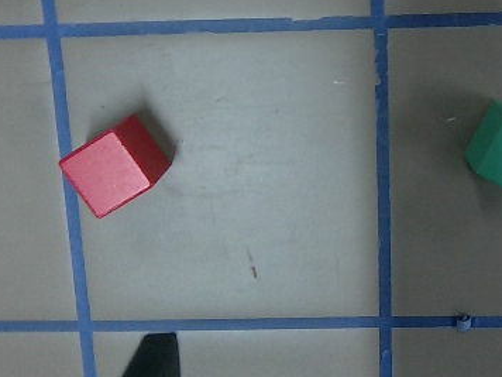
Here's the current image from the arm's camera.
What's the sideways correction so the jaws line up with the red block @ x=123, y=163?
=> Left: 150 mm
how far ahead along the gripper direction is the red block @ x=123, y=163
=> 283 mm
